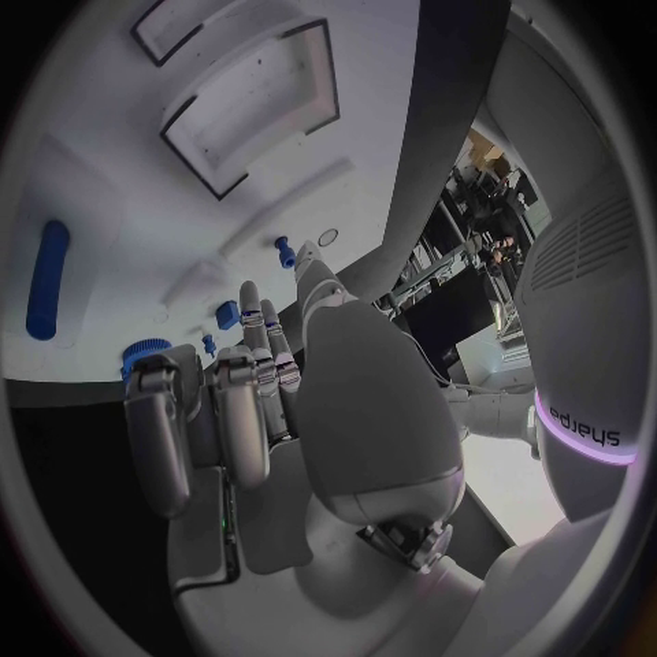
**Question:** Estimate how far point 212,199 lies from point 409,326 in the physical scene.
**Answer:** Around 1513 mm.

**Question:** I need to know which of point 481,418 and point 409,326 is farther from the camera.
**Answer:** The more distant is point 409,326.

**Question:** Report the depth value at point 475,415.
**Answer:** About 350 mm from the camera.

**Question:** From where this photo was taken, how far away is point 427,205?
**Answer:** Maybe 237 mm.

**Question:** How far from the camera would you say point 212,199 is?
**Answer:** I'd say 85 mm.

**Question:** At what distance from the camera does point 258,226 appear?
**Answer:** It's 120 mm away.

